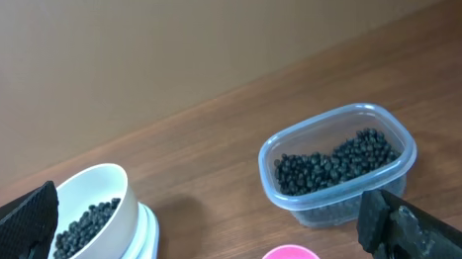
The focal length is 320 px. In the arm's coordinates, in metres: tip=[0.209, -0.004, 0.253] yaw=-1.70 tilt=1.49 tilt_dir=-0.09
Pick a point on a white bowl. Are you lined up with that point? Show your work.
White bowl: pixel (99, 184)
Where the gripper would land if lowered straight down: below the image
Offset right in the image ≈ -0.284 m
Offset up in the image ≈ 0.285 m
Image right, in the arm's axes = (cos(yaw), sin(yaw)) = (cos(-1.70), sin(-1.70)) = (-0.129, -0.992)
Image up, in the arm's axes = (-sin(yaw), cos(yaw)) = (0.992, -0.129)
Move = offset right · image right + offset up · image up = -0.284 · (-0.129, -0.992) + 0.285 · (0.992, -0.129) = (0.319, 0.245) m
Goal = tip + move = (0.209, -0.004) + (0.319, 0.245) = (0.528, 0.241) m
Length of the move = √(0.319² + 0.245²) = 0.402 m
Lined up (within 0.02 m)? 0.402 ≥ 0.02, so no
